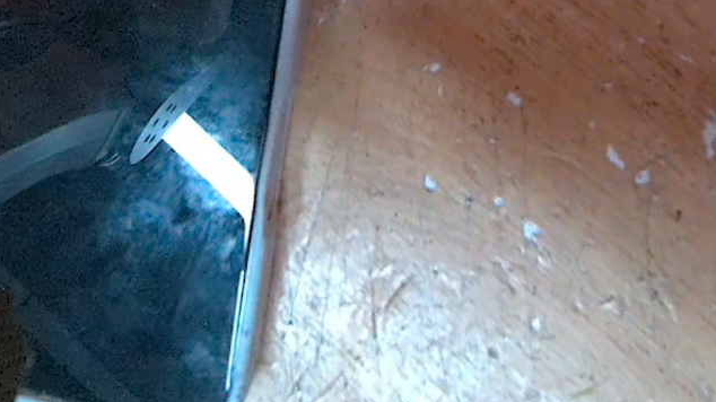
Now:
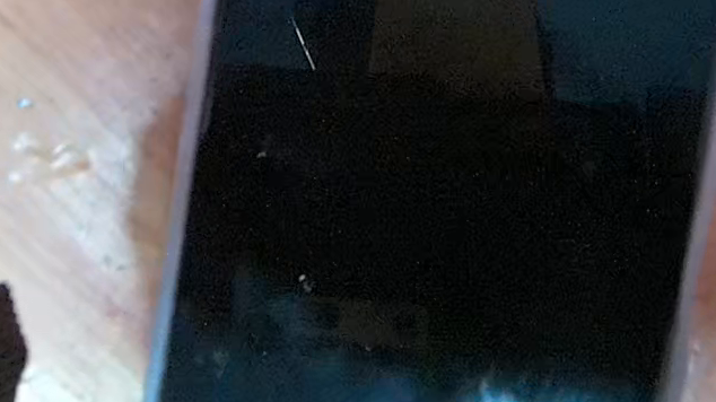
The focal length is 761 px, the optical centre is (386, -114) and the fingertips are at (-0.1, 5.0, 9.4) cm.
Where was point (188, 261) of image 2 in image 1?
out of view
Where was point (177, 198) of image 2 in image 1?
out of view
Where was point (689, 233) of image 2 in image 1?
[264, 154]
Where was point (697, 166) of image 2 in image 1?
[269, 106]
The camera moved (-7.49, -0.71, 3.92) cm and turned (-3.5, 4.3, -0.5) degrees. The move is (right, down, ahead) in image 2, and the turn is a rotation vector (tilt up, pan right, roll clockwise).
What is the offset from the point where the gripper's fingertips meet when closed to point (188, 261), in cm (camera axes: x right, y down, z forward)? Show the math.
Match in image 1: out of view, so can't triangulate
Depth by eye ≈ 11.0 cm
Right of the camera ≈ -2.9 cm
Down from the camera ≈ 5.1 cm
From the fingertips = (right, down, depth) - fingertips = (-2.9, 5.1, 11.0) - (-0.1, 5.0, 9.4) = (-2.8, 0.1, 1.6) cm
Between the fingers? maybe
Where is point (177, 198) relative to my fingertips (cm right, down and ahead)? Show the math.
Match in image 1: out of view, so can't triangulate
Depth by eye ≈ 11.0 cm
Right of the camera ≈ -3.0 cm
Down from the camera ≈ 4.2 cm
From the fingertips = (right, down, depth) - fingertips = (-3.0, 4.2, 11.0) - (-0.1, 5.0, 9.4) = (-2.9, -0.8, 1.6) cm
Between the fingers? no
